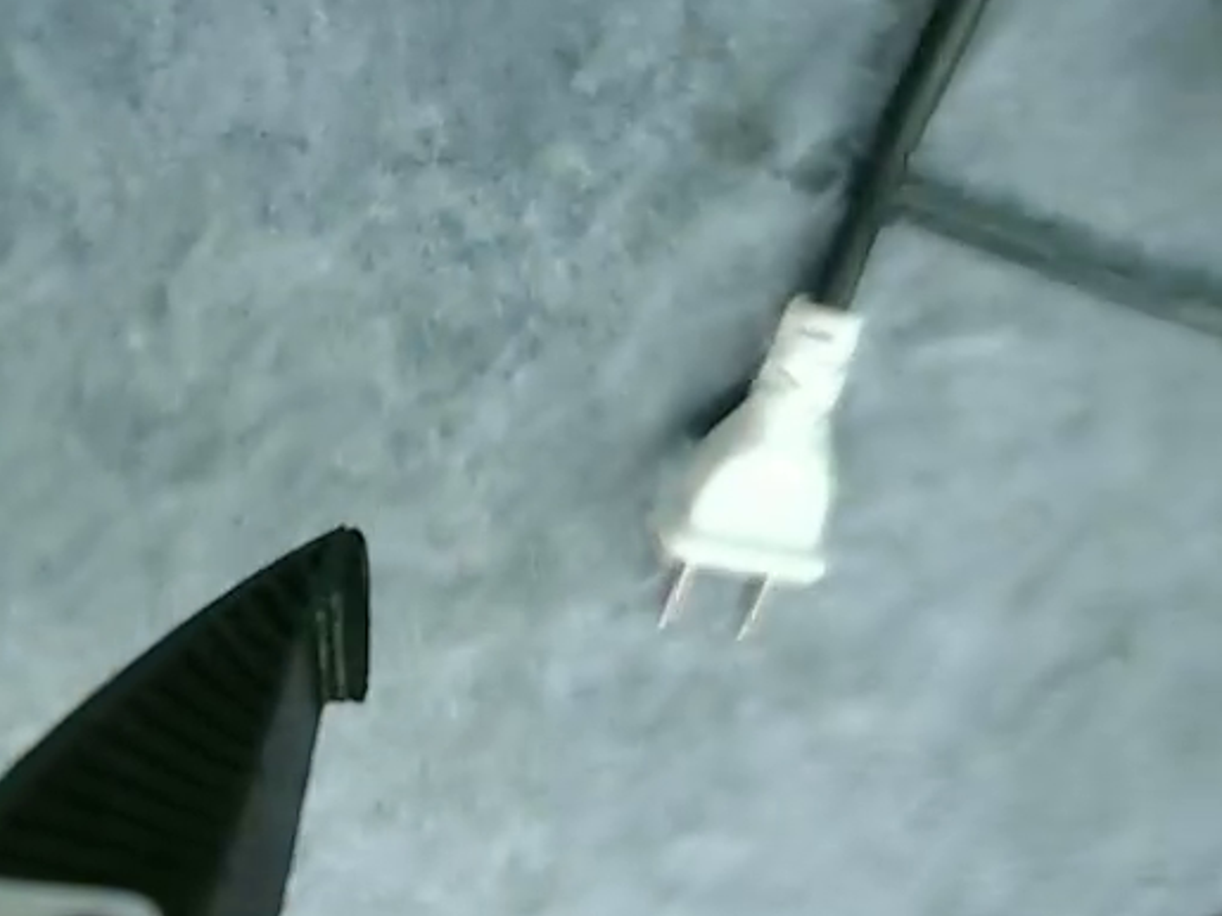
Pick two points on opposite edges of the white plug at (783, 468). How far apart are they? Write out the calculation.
Actual span ≈ 2.1 cm
Edge pixels: (696, 456), (833, 476)
Apparent span = √((833 − 696)² + (476 − 456)²) = 138 px
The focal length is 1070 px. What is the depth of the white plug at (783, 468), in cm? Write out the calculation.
Depth = focal length × actual span / apparent span = 1070 × 2.1 / 138 = 16.3 cm
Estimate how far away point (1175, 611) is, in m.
0.192
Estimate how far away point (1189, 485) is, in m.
0.179
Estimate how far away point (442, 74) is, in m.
0.151
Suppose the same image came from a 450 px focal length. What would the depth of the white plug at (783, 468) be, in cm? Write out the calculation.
Depth = focal length × actual span / apparent span = 450 × 2.1 / 138 = 6.8 cm
